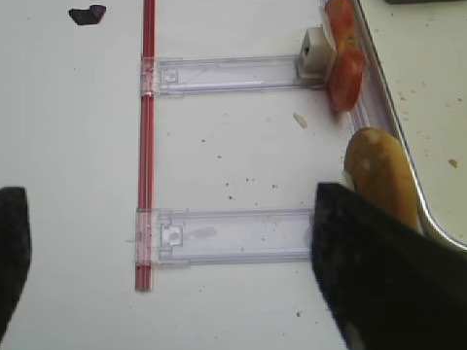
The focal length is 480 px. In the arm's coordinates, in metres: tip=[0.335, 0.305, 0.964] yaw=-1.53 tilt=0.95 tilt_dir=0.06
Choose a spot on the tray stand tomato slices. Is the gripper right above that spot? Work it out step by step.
Tray stand tomato slices: at (341, 62)
Going straight down, the gripper lands at: (177, 339)
Error right in the image: about 0.123 m
Error up in the image: about 0.175 m
Image right, in the arm's axes = (cos(yaw), sin(yaw)) = (cos(-1.53), sin(-1.53)) = (0.041, -0.999)
Image up, in the arm's axes = (-sin(yaw), cos(yaw)) = (0.999, 0.041)
Move = error right * image right + error up * image up = 0.123 * (0.041, -0.999) + 0.175 * (0.999, 0.041) = (0.180, -0.116) m
New position = tip + move = (0.335, 0.305) + (0.180, -0.116) = (0.515, 0.189) m
Distance to move = sqrt(0.180^2 + (-0.116)^2) = 0.214 m
Lined up (within 0.02 m)? 0.214 >= 0.02, so no
